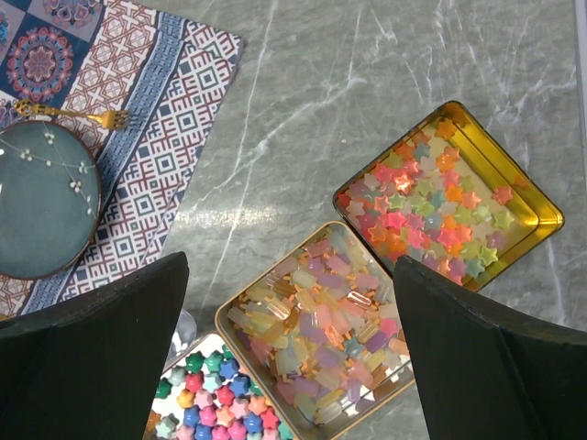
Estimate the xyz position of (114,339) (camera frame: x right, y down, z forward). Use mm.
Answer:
(-49, 32, 94)

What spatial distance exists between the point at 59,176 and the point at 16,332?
1.670 feet

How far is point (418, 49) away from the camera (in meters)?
0.43

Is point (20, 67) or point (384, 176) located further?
point (20, 67)

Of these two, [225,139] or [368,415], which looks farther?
[225,139]

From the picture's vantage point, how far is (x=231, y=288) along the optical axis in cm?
45.2

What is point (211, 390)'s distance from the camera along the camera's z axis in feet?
1.41

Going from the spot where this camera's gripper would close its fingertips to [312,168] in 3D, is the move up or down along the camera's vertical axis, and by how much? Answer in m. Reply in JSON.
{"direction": "up", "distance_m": 0.080}

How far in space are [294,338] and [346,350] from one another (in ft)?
0.20

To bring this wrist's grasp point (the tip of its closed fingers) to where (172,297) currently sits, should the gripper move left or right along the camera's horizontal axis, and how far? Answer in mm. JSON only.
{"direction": "left", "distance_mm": 43}

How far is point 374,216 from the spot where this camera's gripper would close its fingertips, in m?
0.28

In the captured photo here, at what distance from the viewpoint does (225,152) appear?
18.19 inches

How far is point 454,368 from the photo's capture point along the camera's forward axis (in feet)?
0.30

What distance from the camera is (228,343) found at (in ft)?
1.29

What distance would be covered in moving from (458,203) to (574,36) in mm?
236

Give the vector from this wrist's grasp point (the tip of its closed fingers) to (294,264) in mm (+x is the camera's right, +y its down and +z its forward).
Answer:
(-1, 36, 277)

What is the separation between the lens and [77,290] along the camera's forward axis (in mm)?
483

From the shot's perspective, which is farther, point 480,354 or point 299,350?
point 299,350

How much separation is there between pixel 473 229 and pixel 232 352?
300mm

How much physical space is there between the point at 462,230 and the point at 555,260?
10.9 cm

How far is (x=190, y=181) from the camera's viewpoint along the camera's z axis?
0.47 m

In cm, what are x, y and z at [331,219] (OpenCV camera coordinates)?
(3.7, 0.2, 43.8)

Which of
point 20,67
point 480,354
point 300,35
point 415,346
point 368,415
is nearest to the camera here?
point 480,354

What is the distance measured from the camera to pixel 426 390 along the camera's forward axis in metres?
0.11

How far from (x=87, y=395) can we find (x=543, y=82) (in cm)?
50.5

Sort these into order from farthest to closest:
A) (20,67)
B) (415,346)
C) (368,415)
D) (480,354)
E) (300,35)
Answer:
(20,67) → (300,35) → (368,415) → (415,346) → (480,354)

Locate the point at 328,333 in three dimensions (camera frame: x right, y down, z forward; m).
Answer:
(0.033, 0.133, 0.415)
